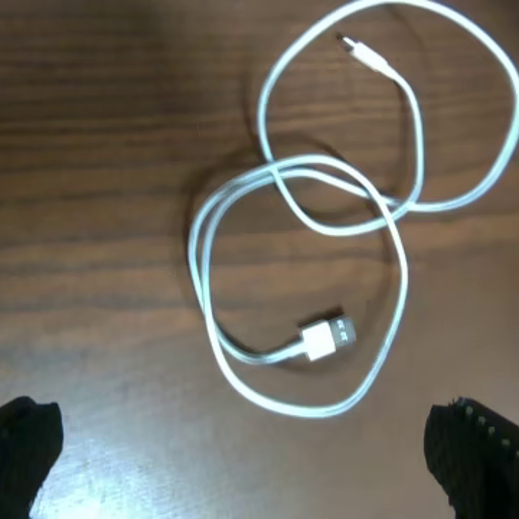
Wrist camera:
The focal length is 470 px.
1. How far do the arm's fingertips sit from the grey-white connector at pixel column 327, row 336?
130 millimeters
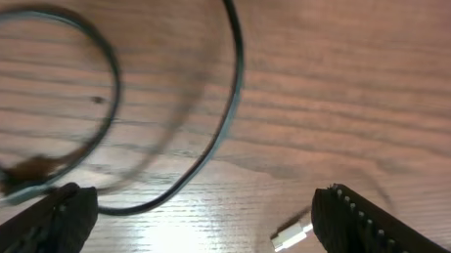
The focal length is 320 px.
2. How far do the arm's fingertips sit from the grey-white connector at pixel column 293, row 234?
159 millimeters
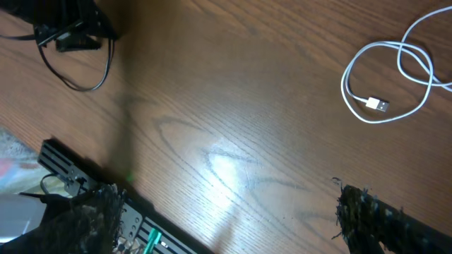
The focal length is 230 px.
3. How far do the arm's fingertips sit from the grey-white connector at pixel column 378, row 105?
318 millimeters
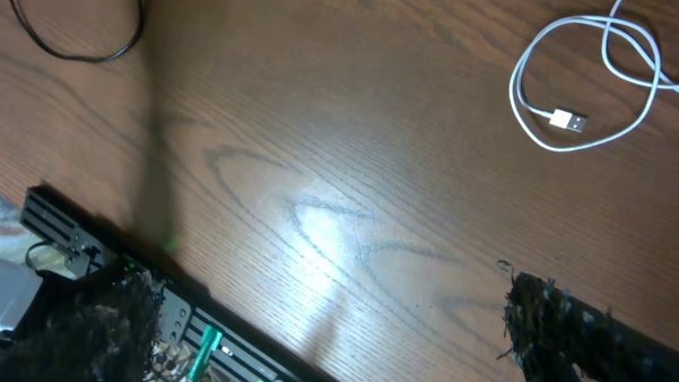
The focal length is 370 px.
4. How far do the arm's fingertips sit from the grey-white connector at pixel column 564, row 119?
315 millimeters
